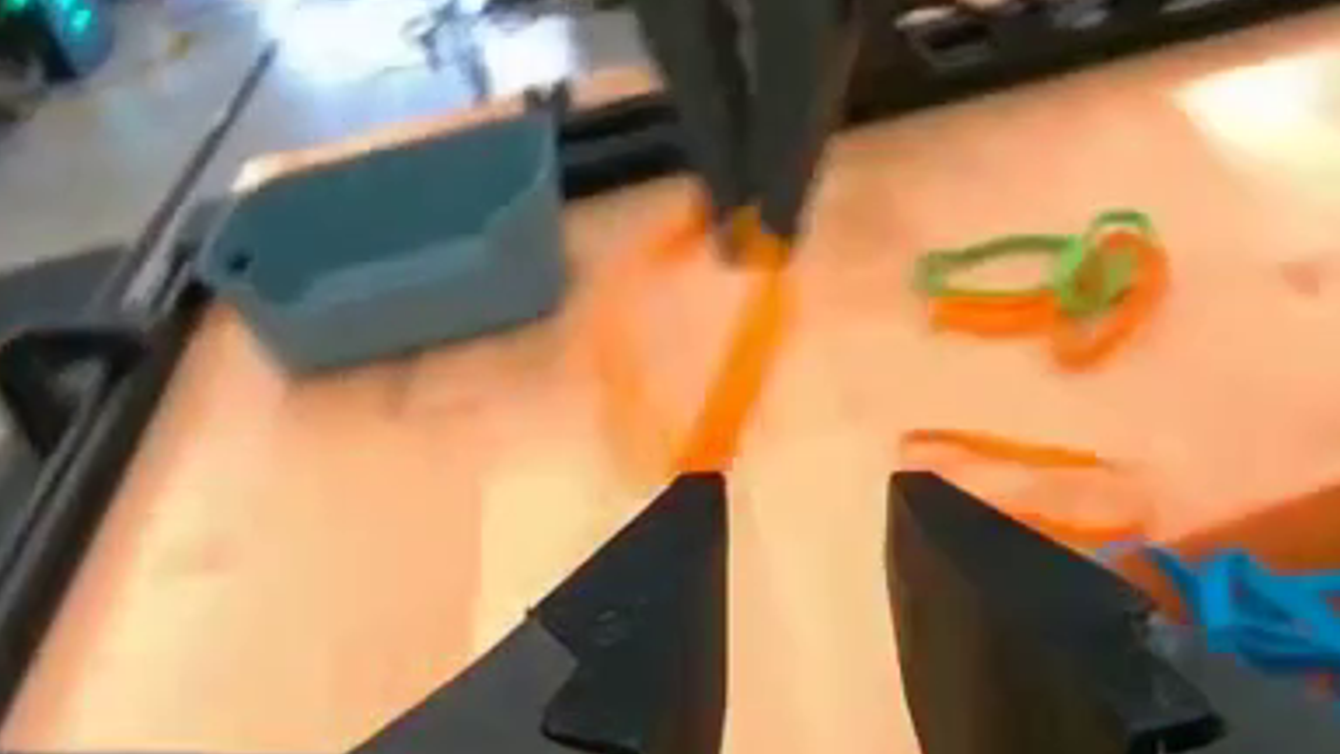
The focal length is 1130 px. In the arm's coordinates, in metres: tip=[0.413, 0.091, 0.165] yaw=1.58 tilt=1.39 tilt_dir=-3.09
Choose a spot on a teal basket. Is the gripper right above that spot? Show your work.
Teal basket: at (451, 277)
Where the gripper would land: below the image
Offset right in the image ≈ -0.151 m
Offset up in the image ≈ 0.331 m
Image right, in the arm's axes = (cos(yaw), sin(yaw)) = (cos(1.58), sin(1.58)) = (-0.009, 1.000)
Image up, in the arm's axes = (-sin(yaw), cos(yaw)) = (-1.000, -0.009)
Move = offset right × image right + offset up × image up = -0.151 × (-0.009, 1.000) + 0.331 × (-1.000, -0.009) = (-0.330, -0.154) m
New position = tip + move = (0.413, 0.091) + (-0.330, -0.154) = (0.083, -0.063) m
Length of the move = √((-0.330)² + (-0.154)²) = 0.364 m
Lined up (within 0.02 m)? 0.364 ≥ 0.02, so no
